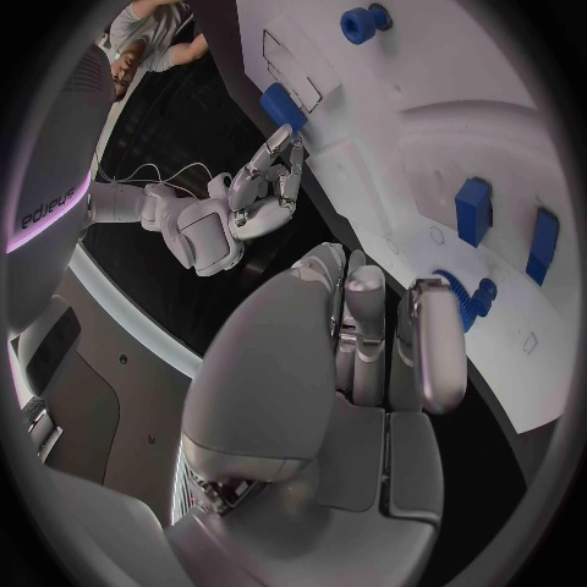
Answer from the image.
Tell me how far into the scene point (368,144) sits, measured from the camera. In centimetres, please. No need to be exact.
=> The depth is 12 centimetres.
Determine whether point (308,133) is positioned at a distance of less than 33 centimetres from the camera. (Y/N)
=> Y.
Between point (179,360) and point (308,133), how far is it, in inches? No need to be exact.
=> They're about 60 inches apart.
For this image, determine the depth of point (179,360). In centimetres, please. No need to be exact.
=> It's roughly 116 centimetres from the lens.
